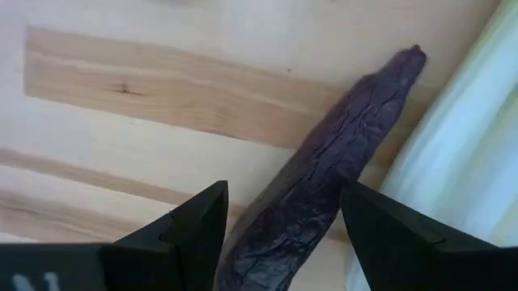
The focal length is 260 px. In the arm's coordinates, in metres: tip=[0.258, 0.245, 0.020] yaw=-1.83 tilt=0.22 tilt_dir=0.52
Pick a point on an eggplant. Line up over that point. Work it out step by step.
Eggplant: pixel (340, 153)
Going straight down, the gripper lands at: (286, 191)
Gap right in the image ≈ 0.022 m
Gap up in the image ≈ 0.016 m
Image right, in the arm's axes = (cos(yaw), sin(yaw)) = (cos(-1.83), sin(-1.83)) = (-0.256, -0.967)
Image up, in the arm's axes = (-sin(yaw), cos(yaw)) = (0.967, -0.256)
Move = gap right × image right + gap up × image up = 0.022 × (-0.256, -0.967) + 0.016 × (0.967, -0.256) = (0.010, -0.025) m
Goal = tip + move = (0.258, 0.245) + (0.010, -0.025) = (0.268, 0.220) m
Distance to move = √(0.010² + (-0.025)²) = 0.027 m
Lined up to begin with (within 0.02 m)? 0.027 ≥ 0.02, so no
